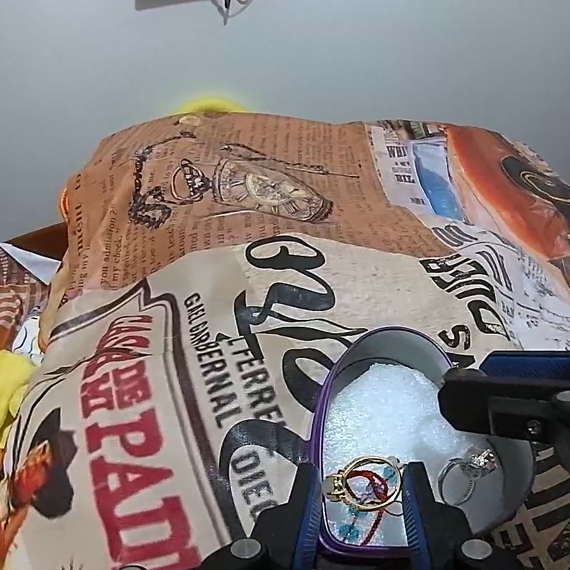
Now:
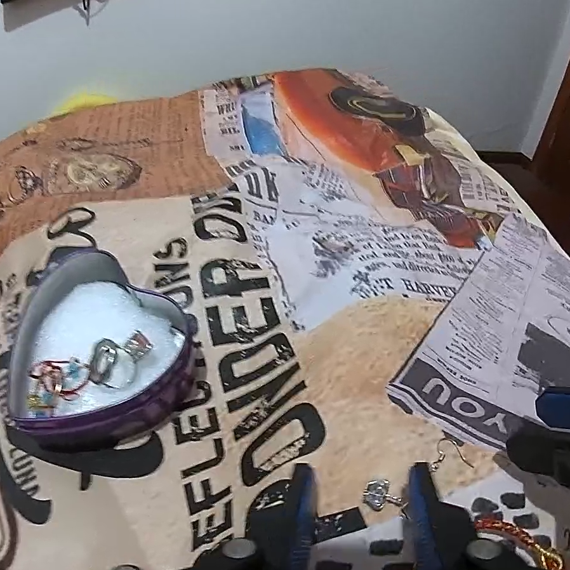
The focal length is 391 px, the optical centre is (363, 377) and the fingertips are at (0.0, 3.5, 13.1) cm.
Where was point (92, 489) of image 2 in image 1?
out of view
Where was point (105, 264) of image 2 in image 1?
[423, 351]
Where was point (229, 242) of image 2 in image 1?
[504, 340]
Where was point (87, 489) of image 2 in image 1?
out of view
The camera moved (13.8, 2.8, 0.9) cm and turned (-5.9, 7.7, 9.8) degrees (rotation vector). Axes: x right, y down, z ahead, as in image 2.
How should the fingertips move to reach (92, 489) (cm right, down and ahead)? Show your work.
Same point in image 1: out of view, so can't triangulate
Depth by eye ≈ 14.3 cm
Right of the camera ≈ -12.5 cm
Down from the camera ≈ 5.1 cm
Offset = (right, down, depth) - fingertips = (-12.5, 5.1, 14.3) - (0.0, 3.5, 13.1) = (-12.5, 1.6, 1.2) cm
Is that point where the fingertips would close? no
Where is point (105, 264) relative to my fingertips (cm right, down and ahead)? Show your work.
Same point in image 1: (423, 351)
Lens distortion: too large to triangulate
Depth by eye ≈ 17.1 cm
Right of the camera ≈ -14.0 cm
Down from the camera ≈ -6.1 cm
Offset = (right, down, depth) - fingertips = (-14.0, -6.1, 17.1) - (0.0, 3.5, 13.1) = (-14.0, -9.6, 4.0) cm
Is that point where the fingertips would close? no
